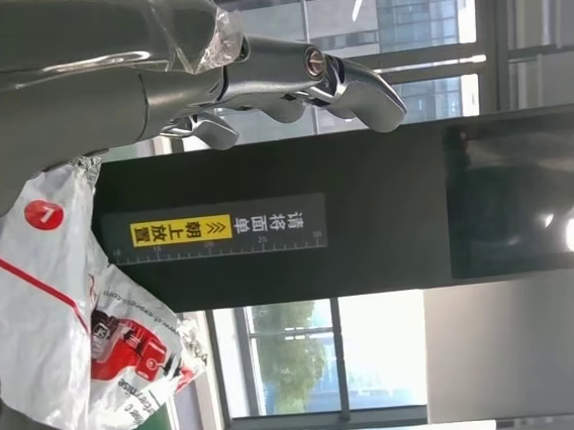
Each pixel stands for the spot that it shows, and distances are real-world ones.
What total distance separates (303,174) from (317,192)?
20 millimetres

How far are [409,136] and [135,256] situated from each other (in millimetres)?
271

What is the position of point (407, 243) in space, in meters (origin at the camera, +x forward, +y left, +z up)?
(0.383, -0.106, -0.025)

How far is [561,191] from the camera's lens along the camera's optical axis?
1.199 feet

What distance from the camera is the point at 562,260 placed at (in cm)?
37.4

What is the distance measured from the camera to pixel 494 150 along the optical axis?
36.4 centimetres

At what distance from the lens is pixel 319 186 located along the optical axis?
381mm

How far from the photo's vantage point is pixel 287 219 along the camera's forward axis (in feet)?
1.28

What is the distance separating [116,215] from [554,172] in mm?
387

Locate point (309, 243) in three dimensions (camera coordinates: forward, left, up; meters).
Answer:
(0.391, -0.020, -0.026)

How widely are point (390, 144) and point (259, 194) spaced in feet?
0.40

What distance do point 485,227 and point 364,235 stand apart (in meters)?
0.10

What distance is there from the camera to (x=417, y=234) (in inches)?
14.98

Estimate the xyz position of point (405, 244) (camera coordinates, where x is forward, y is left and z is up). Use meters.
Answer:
(0.383, -0.104, -0.026)

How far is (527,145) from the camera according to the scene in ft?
1.19

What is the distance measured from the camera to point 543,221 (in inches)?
14.58

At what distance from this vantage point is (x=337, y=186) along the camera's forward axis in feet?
1.25

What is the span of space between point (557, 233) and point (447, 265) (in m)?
0.10
